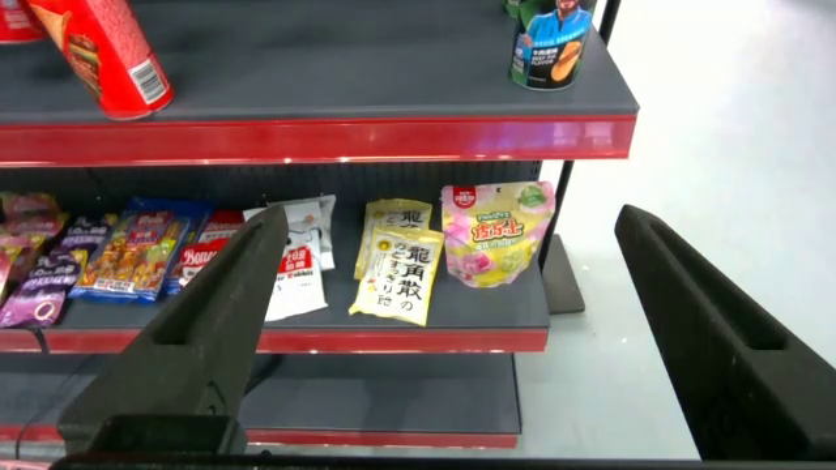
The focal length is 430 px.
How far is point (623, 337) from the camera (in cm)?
137.8
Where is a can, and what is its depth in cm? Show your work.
Location: (555, 20)
Opposite edges: (514, 37), (583, 47)
Apparent size = sqrt((583 - 514)^2 + (47 - 37)^2) = 70 px
True size: about 6.2 cm
Distance = focal length * true size / apparent size = 430 * 6.2 / 70 = 38.1 cm
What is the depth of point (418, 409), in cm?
105.5
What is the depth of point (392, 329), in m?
0.74
